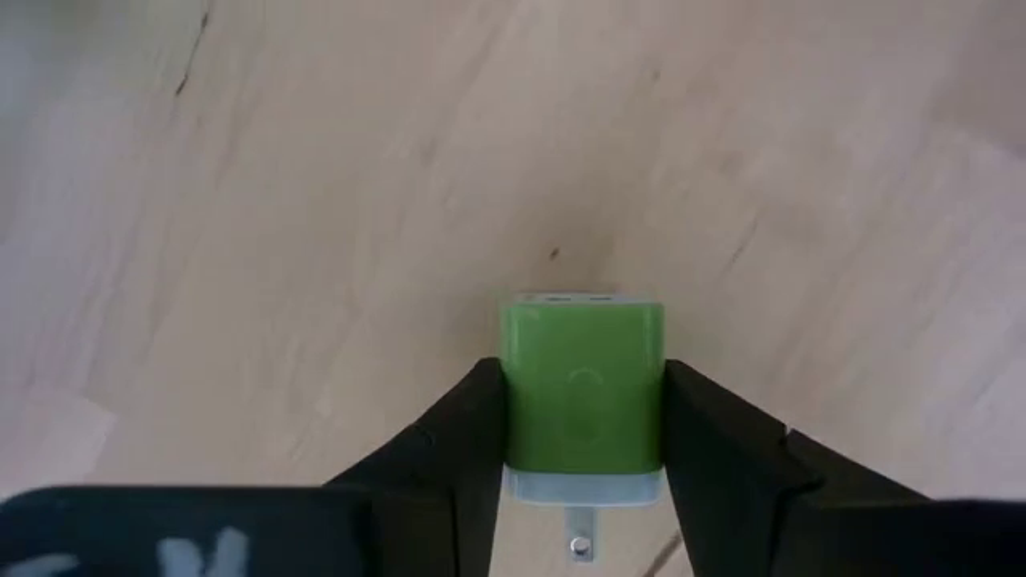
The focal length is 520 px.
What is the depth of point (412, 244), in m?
0.127
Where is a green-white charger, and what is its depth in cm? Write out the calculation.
Pixel: (582, 338)
Endpoints: (510, 427), (659, 427)
Apparent size = 659 − 510 = 149 px
Physical size ≈ 2.7 cm
Depth = focal length × physical size ÷ apparent size = 520 × 2.7 ÷ 149 = 9.4 cm
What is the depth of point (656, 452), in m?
0.094
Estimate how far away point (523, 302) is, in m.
0.096
